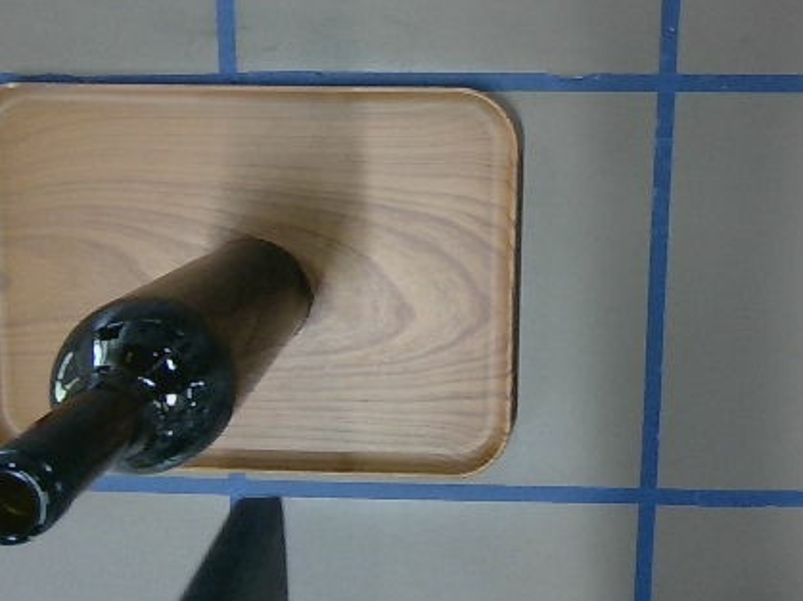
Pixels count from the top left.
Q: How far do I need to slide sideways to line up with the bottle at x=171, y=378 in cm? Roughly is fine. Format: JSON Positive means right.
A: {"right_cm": -13}
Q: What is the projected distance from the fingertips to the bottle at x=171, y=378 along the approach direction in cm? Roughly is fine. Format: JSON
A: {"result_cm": 18}
